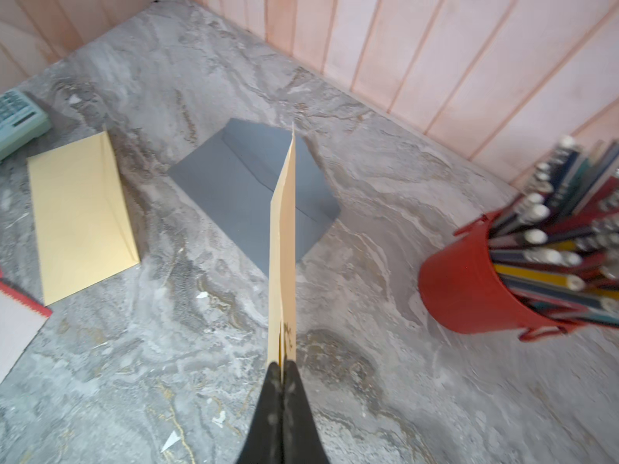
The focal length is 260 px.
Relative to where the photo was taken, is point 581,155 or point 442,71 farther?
point 442,71

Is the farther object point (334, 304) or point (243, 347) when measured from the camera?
point (334, 304)

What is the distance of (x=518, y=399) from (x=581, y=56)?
338mm

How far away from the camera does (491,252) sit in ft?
0.740

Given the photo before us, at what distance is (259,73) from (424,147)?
30.6 centimetres

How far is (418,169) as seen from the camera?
1.331 feet

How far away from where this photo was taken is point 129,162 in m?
0.361

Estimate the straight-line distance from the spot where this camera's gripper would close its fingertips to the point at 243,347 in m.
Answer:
0.215

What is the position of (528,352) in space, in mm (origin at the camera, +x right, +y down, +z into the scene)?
(245, 127, 321)

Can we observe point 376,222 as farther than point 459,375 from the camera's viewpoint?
Yes

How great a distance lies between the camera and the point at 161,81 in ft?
1.404

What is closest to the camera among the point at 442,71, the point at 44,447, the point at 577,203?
the point at 577,203

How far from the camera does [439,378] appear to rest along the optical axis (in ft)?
0.981

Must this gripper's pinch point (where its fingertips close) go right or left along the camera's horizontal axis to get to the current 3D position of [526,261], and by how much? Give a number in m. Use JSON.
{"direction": "right", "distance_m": 0.154}

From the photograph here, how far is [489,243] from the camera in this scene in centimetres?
23.1

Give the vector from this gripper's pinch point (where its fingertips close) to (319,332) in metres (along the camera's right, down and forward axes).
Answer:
(0.018, 0.058, 0.206)

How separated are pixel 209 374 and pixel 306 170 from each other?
274mm

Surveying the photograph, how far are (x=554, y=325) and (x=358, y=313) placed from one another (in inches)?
6.47

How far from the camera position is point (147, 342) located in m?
0.276

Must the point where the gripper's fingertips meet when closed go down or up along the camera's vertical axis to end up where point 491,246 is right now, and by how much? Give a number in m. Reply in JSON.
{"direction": "up", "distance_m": 0.039}

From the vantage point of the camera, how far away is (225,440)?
0.253 meters

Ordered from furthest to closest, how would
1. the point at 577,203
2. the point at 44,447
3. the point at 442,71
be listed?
the point at 442,71
the point at 44,447
the point at 577,203

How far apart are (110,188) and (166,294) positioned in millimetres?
176

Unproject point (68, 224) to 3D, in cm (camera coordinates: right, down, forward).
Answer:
(-32.2, -1.0, 31.5)

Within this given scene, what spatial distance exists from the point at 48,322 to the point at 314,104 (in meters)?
0.459

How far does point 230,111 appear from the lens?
1.366ft

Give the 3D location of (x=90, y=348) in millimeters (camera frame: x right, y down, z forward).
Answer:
(-243, 121, 266)
